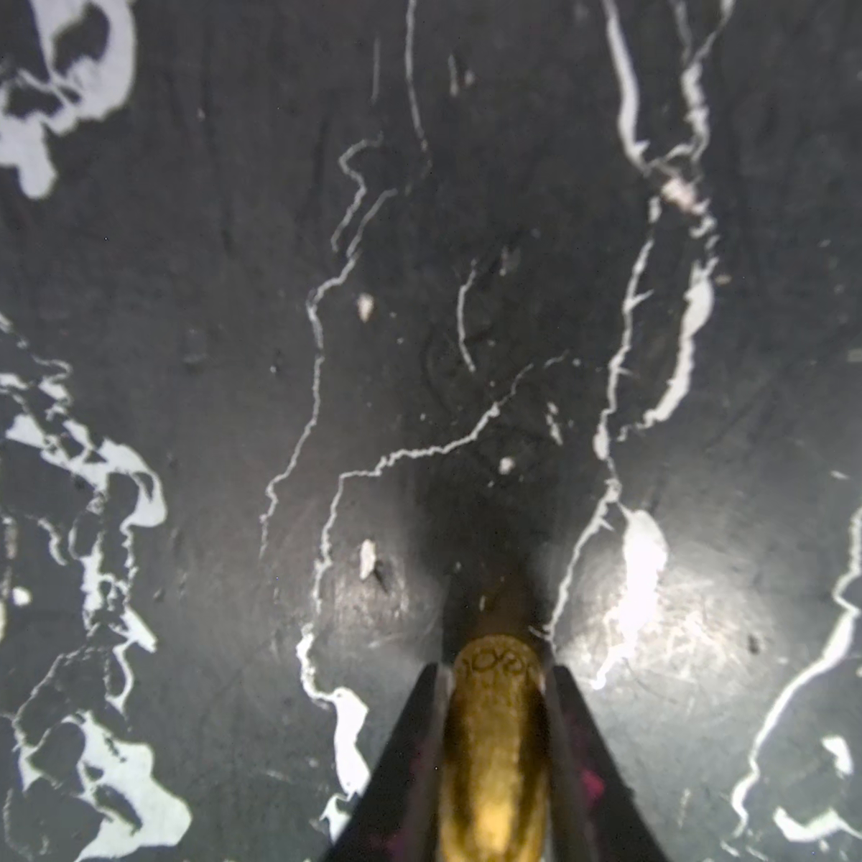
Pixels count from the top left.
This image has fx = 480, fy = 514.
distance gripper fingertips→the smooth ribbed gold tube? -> 0.6 in
